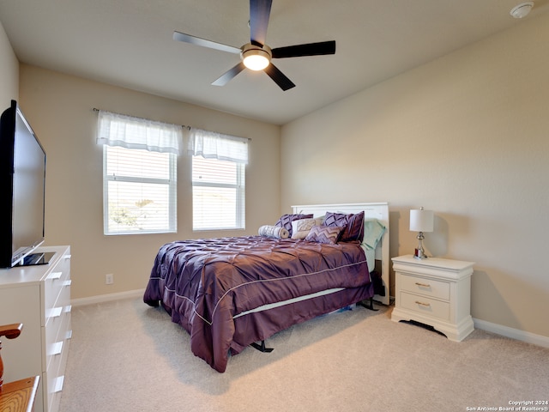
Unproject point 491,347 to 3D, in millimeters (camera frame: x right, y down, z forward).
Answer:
(1791, 1162, 2174)

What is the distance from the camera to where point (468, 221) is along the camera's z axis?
8.59 feet

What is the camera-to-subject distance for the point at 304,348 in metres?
2.15

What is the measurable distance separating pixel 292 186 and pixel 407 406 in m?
3.72

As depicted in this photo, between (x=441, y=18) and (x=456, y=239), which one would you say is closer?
(x=441, y=18)

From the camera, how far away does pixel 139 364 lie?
1.96 metres

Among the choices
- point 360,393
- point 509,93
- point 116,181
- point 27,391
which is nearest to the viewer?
point 27,391

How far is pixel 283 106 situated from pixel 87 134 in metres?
2.73

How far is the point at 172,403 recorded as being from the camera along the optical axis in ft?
5.08

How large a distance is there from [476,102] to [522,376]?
2.33m

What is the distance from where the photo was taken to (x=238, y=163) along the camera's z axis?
15.1 feet

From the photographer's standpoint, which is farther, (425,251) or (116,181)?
(116,181)

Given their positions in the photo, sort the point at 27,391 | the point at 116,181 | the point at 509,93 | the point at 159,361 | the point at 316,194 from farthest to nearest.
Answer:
the point at 316,194 → the point at 116,181 → the point at 509,93 → the point at 159,361 → the point at 27,391

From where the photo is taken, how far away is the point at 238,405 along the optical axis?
153cm

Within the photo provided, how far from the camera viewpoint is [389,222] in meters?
3.28

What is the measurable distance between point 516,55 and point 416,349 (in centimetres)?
271

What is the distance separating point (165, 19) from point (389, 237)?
126 inches

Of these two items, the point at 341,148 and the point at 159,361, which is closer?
the point at 159,361

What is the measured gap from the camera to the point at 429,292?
2494mm

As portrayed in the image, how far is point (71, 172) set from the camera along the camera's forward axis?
319 centimetres

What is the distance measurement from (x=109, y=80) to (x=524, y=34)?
173 inches

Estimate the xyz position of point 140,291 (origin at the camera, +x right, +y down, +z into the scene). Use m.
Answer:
(-1.82, 1.16, 3.57)

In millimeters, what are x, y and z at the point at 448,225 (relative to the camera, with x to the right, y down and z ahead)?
(1817, 202, 2762)
